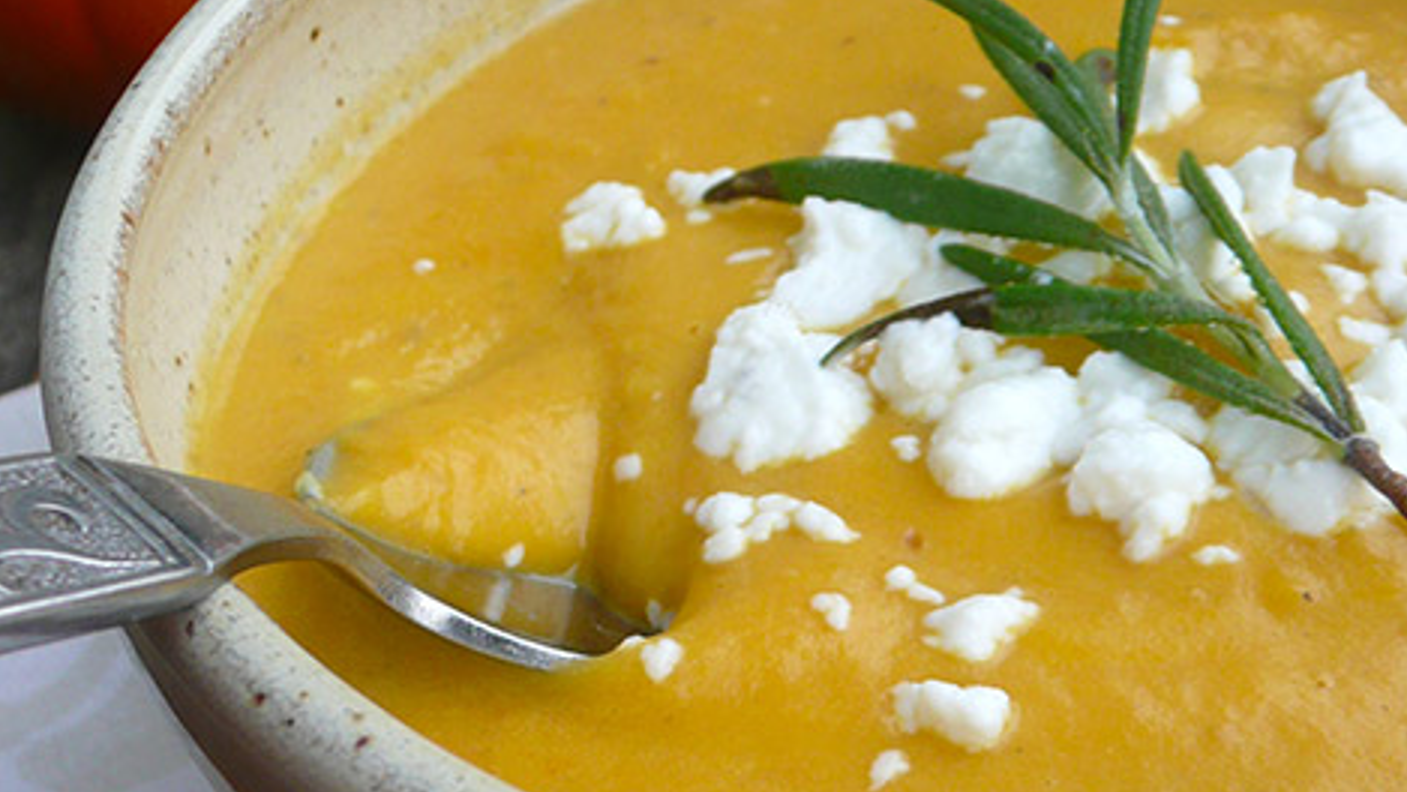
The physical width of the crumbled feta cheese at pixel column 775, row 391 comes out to 1.3 cm.
